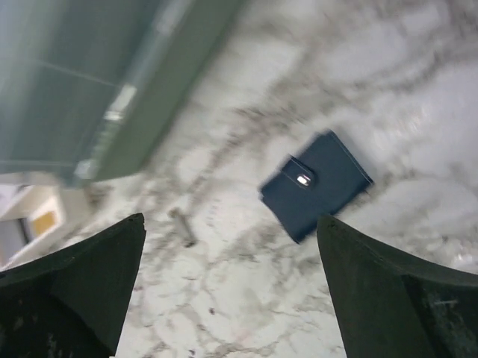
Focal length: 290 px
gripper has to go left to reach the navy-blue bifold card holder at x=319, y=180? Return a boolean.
false
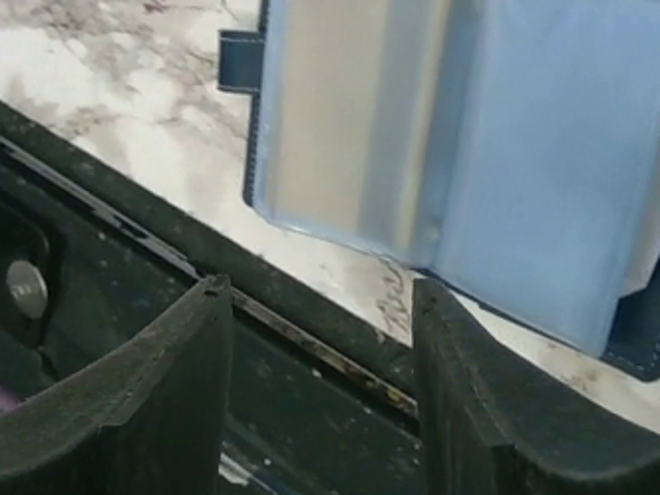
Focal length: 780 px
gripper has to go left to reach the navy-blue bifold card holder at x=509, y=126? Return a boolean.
false
